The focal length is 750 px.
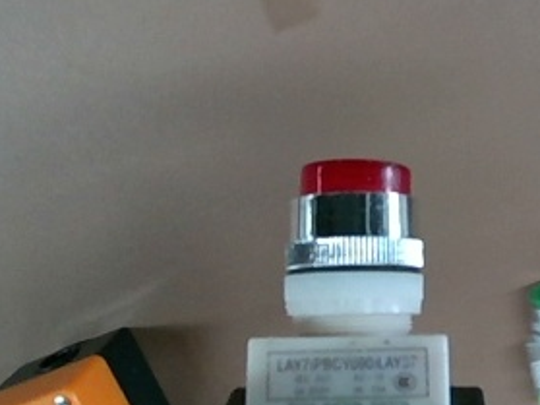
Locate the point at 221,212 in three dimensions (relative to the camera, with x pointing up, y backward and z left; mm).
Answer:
(-4, -390, 23)

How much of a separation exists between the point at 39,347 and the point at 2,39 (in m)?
0.165

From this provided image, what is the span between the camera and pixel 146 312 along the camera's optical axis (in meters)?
0.417

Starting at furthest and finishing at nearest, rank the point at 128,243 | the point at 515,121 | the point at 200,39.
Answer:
the point at 128,243
the point at 200,39
the point at 515,121

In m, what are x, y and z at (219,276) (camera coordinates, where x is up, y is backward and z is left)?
(-0.037, -0.401, 0.024)

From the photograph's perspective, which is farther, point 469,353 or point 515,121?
point 469,353

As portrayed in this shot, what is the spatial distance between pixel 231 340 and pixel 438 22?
19.7 centimetres

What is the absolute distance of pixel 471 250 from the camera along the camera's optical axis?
14.45 inches

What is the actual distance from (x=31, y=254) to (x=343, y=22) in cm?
20.5

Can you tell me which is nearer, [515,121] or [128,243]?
[515,121]

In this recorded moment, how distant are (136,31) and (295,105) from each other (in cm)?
8.4

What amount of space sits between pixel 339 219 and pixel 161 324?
0.286 m

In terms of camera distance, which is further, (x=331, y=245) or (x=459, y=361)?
(x=459, y=361)

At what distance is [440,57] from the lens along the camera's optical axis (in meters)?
0.341

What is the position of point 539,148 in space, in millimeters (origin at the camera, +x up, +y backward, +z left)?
(25, -344, -128)

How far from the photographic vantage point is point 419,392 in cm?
14.0

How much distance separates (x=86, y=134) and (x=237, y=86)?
0.082m

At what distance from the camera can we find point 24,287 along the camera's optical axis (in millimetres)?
428

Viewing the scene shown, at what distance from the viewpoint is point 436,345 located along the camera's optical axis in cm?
14.2

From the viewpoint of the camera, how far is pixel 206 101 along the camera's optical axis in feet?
1.226

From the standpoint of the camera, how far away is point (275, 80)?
1.189 ft

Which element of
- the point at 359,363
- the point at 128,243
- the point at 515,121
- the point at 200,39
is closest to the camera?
the point at 359,363

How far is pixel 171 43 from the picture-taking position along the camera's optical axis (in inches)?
14.51
